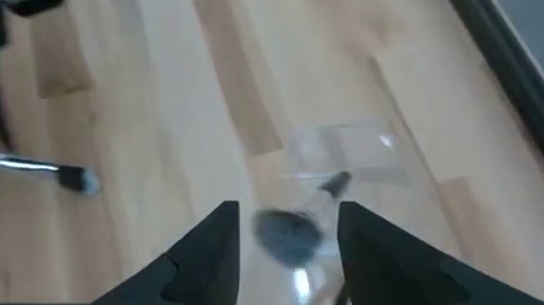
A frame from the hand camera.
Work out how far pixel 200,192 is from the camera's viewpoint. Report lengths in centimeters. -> 29 centimeters
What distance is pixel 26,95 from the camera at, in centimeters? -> 30 centimeters
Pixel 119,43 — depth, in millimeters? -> 326 millimeters
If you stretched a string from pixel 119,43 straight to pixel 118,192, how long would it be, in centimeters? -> 12 centimeters
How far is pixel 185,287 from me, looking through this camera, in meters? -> 0.06 meters
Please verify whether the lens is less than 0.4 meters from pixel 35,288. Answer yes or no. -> Yes
